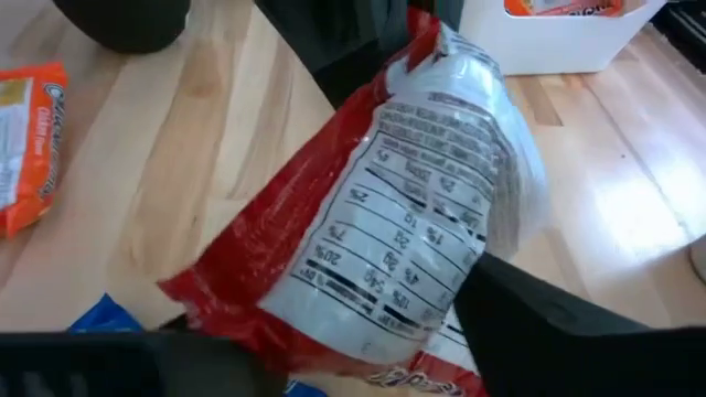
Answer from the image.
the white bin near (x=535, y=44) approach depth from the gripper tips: 0.220 metres
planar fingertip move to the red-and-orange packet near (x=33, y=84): Left by 0.212 metres, then up by 0.045 metres
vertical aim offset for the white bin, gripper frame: Up by 0.072 metres
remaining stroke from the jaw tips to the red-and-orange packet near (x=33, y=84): 0.141 metres
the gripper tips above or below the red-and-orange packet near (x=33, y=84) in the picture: Below
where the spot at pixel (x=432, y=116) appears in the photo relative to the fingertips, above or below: Above
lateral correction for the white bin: Right by 0.139 metres
